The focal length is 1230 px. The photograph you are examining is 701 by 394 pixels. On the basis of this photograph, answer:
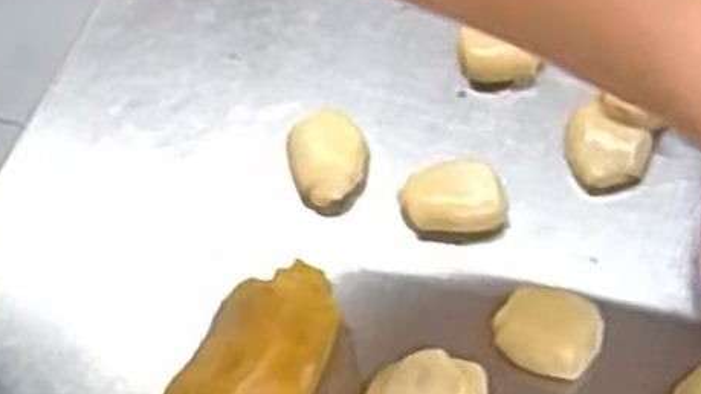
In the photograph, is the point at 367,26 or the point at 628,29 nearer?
the point at 628,29

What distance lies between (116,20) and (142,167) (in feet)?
0.313

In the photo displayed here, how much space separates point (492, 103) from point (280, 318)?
17.0 centimetres

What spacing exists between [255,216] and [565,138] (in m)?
0.152

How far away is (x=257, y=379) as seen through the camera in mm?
490

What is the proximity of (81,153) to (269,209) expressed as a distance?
97mm

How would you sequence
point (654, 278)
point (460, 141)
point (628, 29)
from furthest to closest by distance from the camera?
point (460, 141)
point (654, 278)
point (628, 29)

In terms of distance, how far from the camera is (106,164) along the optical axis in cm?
61.1

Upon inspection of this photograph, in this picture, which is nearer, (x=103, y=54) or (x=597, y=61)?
(x=597, y=61)

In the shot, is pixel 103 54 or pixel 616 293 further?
pixel 103 54

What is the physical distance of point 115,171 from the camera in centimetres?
60.9

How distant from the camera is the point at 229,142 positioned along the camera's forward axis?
2.014 feet

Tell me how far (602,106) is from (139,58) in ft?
0.783

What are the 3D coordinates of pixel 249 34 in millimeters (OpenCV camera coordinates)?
(-51, -84, 647)

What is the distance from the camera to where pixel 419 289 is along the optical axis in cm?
54.2

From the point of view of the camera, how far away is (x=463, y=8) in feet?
1.369

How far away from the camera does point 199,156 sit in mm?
612

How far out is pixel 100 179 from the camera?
0.606 metres

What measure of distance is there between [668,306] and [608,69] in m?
0.158

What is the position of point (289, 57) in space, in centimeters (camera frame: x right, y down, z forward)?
(-3.0, -7.1, 63.4)

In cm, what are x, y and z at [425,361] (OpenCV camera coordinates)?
(3.1, 6.9, 51.2)

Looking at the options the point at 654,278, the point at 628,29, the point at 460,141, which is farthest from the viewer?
the point at 460,141

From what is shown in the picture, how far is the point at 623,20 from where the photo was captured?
15.59 inches
